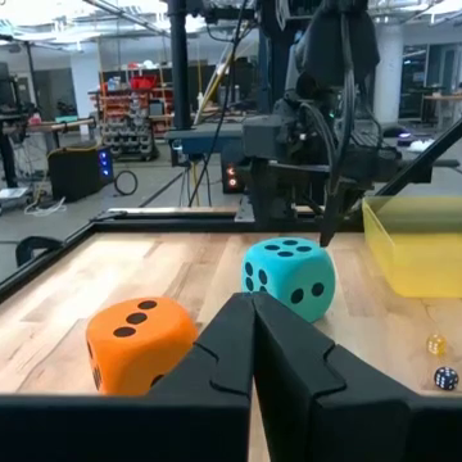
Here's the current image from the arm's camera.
Q1. Tell me how to nudge the arm so it's aiming right at the orange-red die near (140, 334). In cm, please.
A1. Left 6.7 centimetres, down 12.3 centimetres.

Q2. How far to the left or right of where the gripper is pointing is the teal die near (289, 271)? In cm, please.
A2. Right 6.7 centimetres.

Q3. Compute the distance along the gripper's forward axis from the finger tips to the orange-red die near (140, 334). In cm, please.
A3. ~17.5 centimetres.

